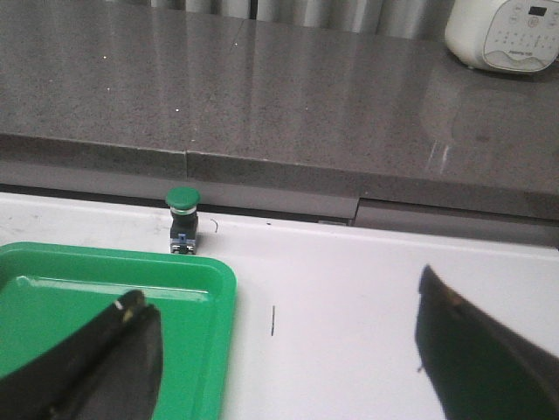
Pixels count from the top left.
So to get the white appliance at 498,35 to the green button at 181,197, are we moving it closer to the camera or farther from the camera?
Closer.

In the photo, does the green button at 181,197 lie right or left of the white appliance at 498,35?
Left.

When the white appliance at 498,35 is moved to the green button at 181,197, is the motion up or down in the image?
Down.

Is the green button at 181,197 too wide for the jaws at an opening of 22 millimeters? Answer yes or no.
Yes.

